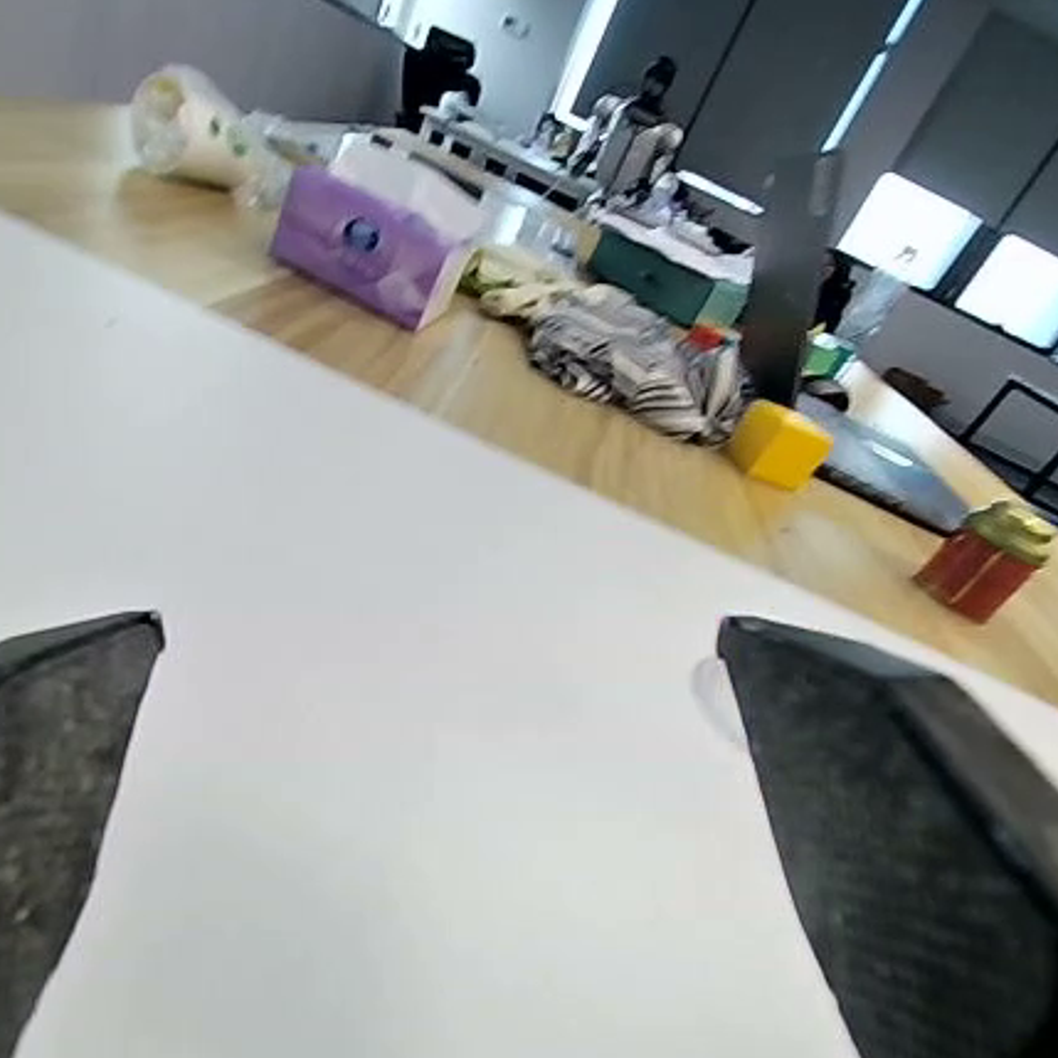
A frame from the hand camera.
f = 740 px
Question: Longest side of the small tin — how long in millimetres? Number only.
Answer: 81

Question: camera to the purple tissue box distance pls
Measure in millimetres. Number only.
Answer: 539

